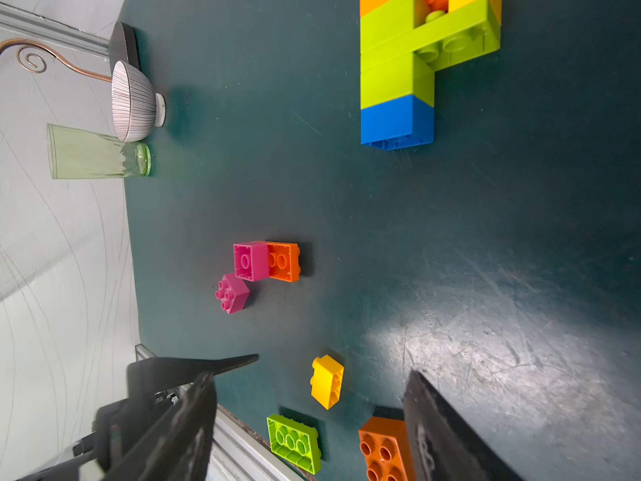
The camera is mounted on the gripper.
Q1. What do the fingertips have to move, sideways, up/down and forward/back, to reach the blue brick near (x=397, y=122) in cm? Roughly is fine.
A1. right 5cm, up 7cm and forward 10cm

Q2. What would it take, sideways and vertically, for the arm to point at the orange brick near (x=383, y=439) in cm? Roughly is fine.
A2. right 5cm and down 11cm

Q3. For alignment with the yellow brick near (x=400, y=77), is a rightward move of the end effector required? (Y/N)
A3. Y

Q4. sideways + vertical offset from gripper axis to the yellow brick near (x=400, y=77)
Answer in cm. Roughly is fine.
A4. right 5cm and up 9cm

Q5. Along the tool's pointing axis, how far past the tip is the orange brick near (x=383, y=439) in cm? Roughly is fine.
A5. 4cm

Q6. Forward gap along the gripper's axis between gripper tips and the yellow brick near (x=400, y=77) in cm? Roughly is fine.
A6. 10cm

